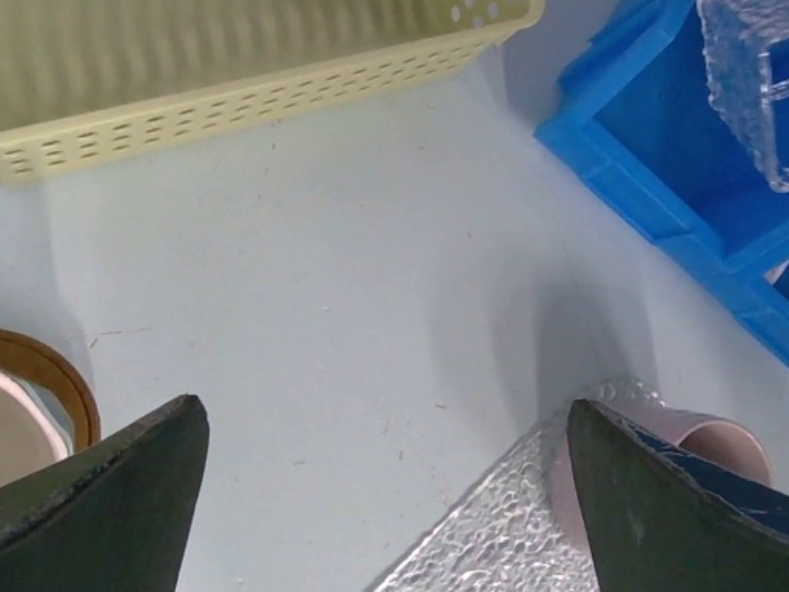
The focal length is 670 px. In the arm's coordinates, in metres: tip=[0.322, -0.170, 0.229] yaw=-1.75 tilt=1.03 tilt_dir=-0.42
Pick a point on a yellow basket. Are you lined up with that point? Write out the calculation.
Yellow basket: at (63, 65)
Where the gripper would land, going straight down: (240, 411)
Gap right in the picture ≈ -0.092 m
Gap up in the picture ≈ 0.173 m
Picture right, in the arm's axes = (cos(yaw), sin(yaw)) = (cos(-1.75), sin(-1.75)) = (-0.178, -0.984)
Picture up, in the arm's axes = (-sin(yaw), cos(yaw)) = (0.984, -0.178)
Move = gap right · picture right + gap up · picture up = -0.092 · (-0.178, -0.984) + 0.173 · (0.984, -0.178) = (0.187, 0.060) m
Goal = tip + move = (0.322, -0.170) + (0.187, 0.060) = (0.509, -0.110) m
Distance to move = √(0.187² + 0.060²) = 0.196 m
Lined up (within 0.02 m)? 0.196 ≥ 0.02, so no
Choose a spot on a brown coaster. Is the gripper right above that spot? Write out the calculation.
Brown coaster: at (0, 347)
Where the gripper would land, going straight down: (240, 411)
Gap right in the picture ≈ -0.109 m
Gap up in the picture ≈ 0.029 m
Picture right, in the arm's axes = (cos(yaw), sin(yaw)) = (cos(-1.75), sin(-1.75)) = (-0.178, -0.984)
Picture up, in the arm's axes = (-sin(yaw), cos(yaw)) = (0.984, -0.178)
Move = gap right · picture right + gap up · picture up = -0.109 · (-0.178, -0.984) + 0.029 · (0.984, -0.178) = (0.048, 0.102) m
Goal = tip + move = (0.322, -0.170) + (0.048, 0.102) = (0.370, -0.068) m
Distance to move = √(0.048² + 0.102²) = 0.113 m
Lined up (within 0.02 m)? 0.113 ≥ 0.02, so no
